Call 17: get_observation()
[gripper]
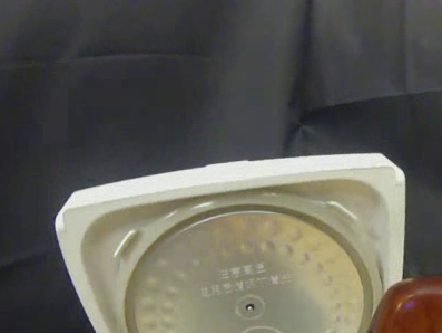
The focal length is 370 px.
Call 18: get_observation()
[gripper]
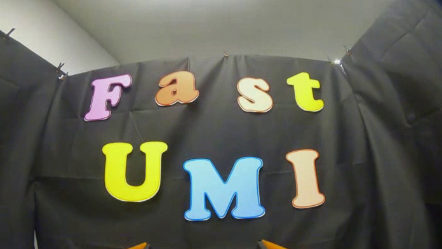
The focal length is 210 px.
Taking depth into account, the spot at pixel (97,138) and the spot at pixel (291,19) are 2400 millimetres apart.
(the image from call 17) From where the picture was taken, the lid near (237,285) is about 213 millimetres away.
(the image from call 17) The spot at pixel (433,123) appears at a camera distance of 624 millimetres.
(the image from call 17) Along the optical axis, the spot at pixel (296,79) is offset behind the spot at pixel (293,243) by 771 millimetres.
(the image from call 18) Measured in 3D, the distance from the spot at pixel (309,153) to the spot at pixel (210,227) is 597 millimetres.
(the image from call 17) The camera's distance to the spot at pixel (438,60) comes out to 616 millimetres.
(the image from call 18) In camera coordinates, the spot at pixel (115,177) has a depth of 817 millimetres.
